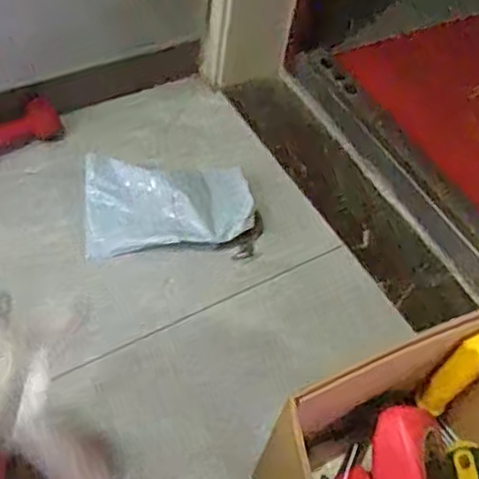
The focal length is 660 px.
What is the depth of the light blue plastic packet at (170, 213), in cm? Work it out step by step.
Edges: (84, 208), (256, 208)
Real size ~ 27.6 cm
Size in the image = 256 - 84 = 172 px
Depth = focal length * real size / size in the image = 660 * 27.6 / 172 = 105.9 cm
